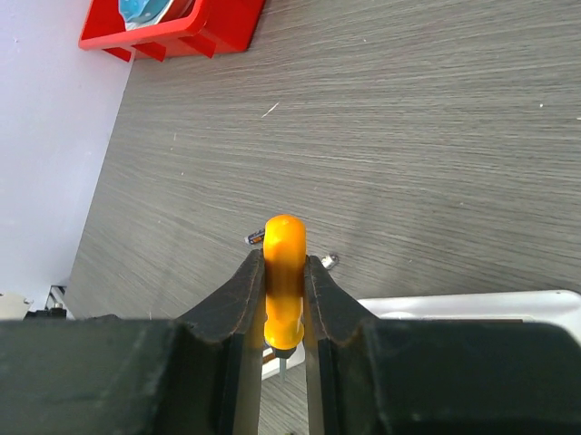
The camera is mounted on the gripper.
viewer distance to the spot at (x=187, y=101): 0.482 m
the spot at (x=357, y=262) distance from lens: 0.264 m
excess range of the spot at (x=223, y=147) relative to the spot at (x=339, y=73): 0.093 m
